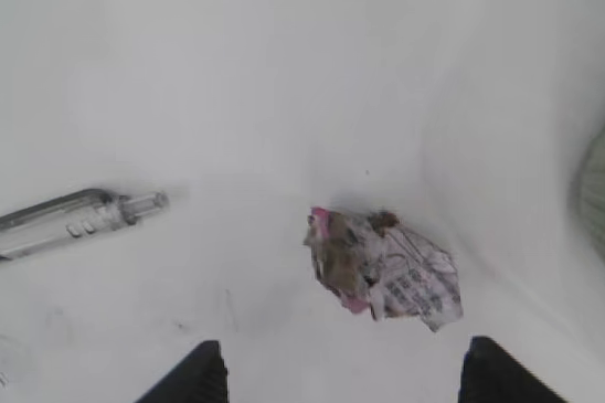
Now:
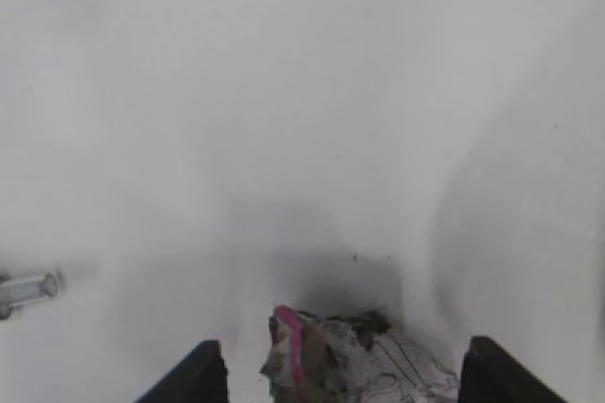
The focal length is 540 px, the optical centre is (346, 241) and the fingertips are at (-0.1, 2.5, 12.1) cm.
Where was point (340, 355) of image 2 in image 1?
[359, 237]
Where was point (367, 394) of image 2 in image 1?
[383, 269]
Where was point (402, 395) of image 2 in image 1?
[409, 270]
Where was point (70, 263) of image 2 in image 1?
[170, 185]
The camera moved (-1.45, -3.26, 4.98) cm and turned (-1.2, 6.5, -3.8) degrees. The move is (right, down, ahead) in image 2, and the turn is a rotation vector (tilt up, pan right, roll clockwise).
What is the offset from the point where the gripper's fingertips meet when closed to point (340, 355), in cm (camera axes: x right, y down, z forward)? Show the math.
Same point in image 1: (359, 237)
Lens distortion: small
With the camera's turn undone = (359, 237) rotated by (1.2, -6.5, 3.8) degrees = (298, 224)
Parallax in y = 224 − 355 = -131 px
Pixels from centre = 224 − 241 = -17 px
Depth = (focal length × move down − pixels from centre × move ahead) / parallax = (540 × (-3.26) − (-17) × 4.98) / (-131) = (-1760.4 − (-84.66)) / (-131) = -1675.74 / (-131) = 12.8 cm
Right of the camera = (x − centre x) × depth / focal length = (340 − 346) × 12.8 / 540 = -0.1 cm
Down from the camera = (y − centre y) × depth / focal length = (355 − 241) × 12.8 / 540 = 2.7 cm
From the fingertips = (right, down, depth) − fingertips = (-0.1, 2.7, 12.8) − (-0.1, 2.5, 12.1) = (0.0, 0.2, 0.7) cm
Between the fingers? maybe
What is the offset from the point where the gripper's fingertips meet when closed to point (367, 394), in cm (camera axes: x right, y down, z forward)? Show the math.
Same point in image 1: (383, 269)
Lens distortion: small
With the camera's turn undone = (383, 269) rotated by (1.2, -6.5, 3.8) degrees = (320, 258)
Parallax in y = 258 − 394 = -136 px
Pixels from centre = 258 − 241 = 17 px
Depth = (focal length × move down − pixels from centre × move ahead) / parallax = (540 × (-3.26) − 17 × 4.98) / (-136) = (-1760.4 − 84.66) / (-136) = -1845.06 / (-136) = 13.6 cm
Right of the camera = (x − centre x) × depth / focal length = (367 − 346) × 13.6 / 540 = 0.5 cm
Down from the camera = (y − centre y) × depth / focal length = (394 − 241) × 13.6 / 540 = 3.9 cm
From the fingertips = (right, down, depth) − fingertips = (0.5, 3.9, 13.6) − (-0.1, 2.5, 12.1) = (0.6, 1.4, 1.5) cm
Between the fingers? maybe
